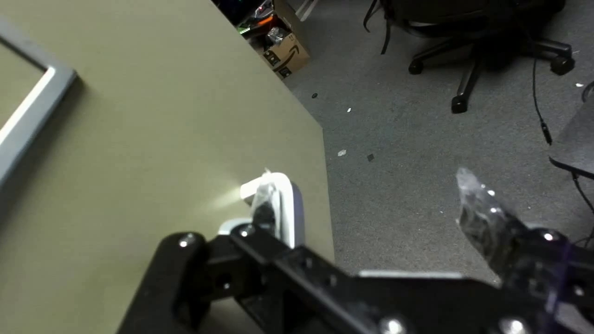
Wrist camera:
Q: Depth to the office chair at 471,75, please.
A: 1.58 meters
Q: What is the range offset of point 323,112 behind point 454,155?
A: 0.68 meters
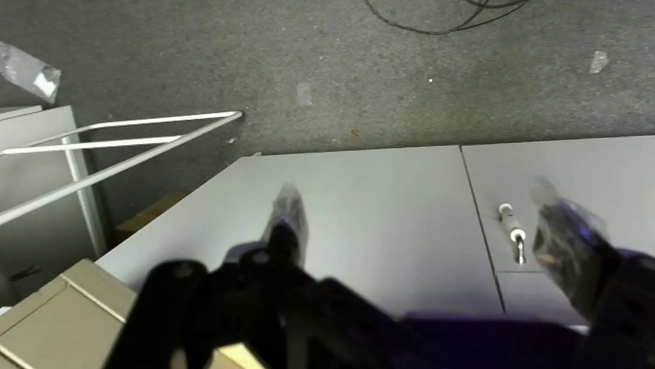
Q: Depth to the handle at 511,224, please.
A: 0.69 meters
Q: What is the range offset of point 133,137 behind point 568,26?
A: 0.32 meters
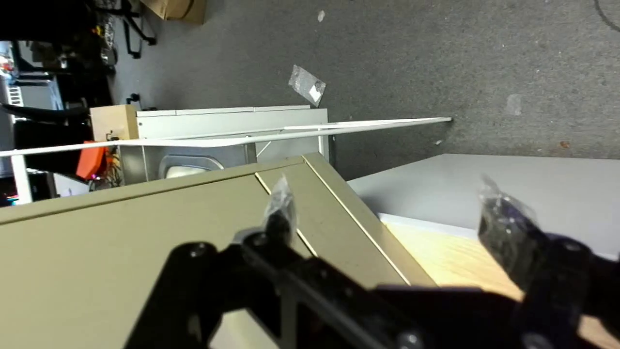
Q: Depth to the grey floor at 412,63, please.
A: 1.41 meters
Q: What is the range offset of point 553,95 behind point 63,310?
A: 0.89 meters
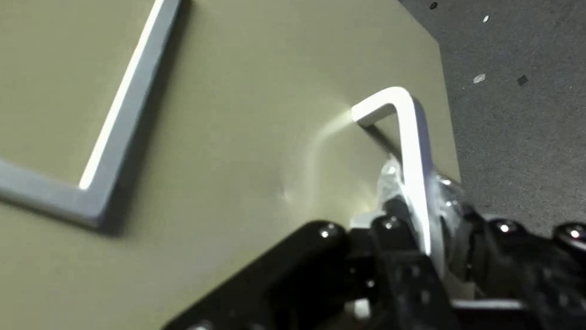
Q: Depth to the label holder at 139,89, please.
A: 0.14 meters
